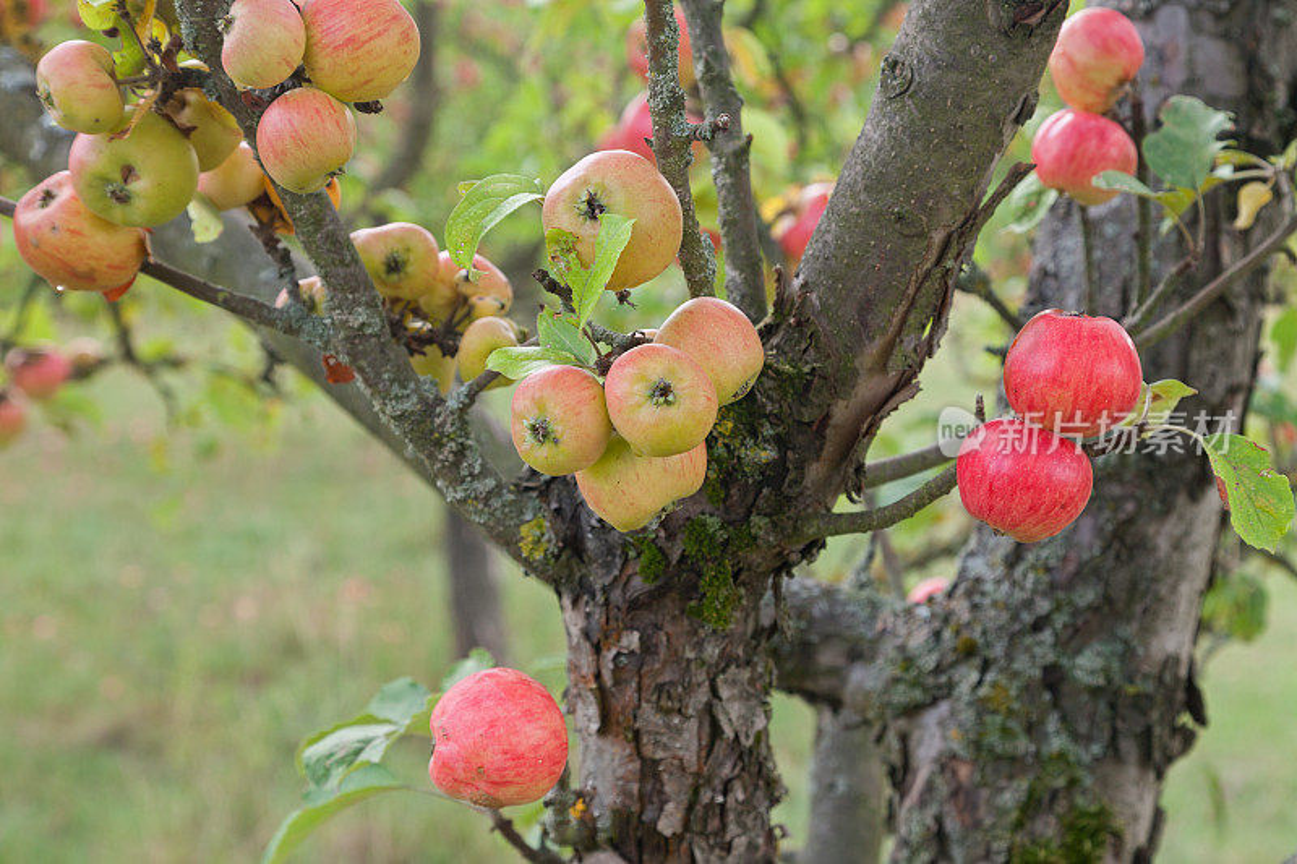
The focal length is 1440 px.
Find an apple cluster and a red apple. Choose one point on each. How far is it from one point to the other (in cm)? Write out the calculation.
Apple cluster: at (1049, 423), depth: about 74.1 cm
Red apple: at (1023, 479), depth: about 73.6 cm
Offset across the image: about 3.2 cm
Depth offset = 74.1 - 73.6 = 0.5 cm
Distance = sqrt(offset across the image^2 + depth offset^2) = sqrt(3.2^2 + 0.5^2) = 3.2 cm
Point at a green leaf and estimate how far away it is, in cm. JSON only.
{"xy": [487, 211], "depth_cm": 73.0}
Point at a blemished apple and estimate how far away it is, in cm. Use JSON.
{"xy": [623, 200], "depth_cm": 69.6}
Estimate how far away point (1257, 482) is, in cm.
75.3
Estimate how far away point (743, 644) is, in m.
0.871
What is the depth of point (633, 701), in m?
0.856
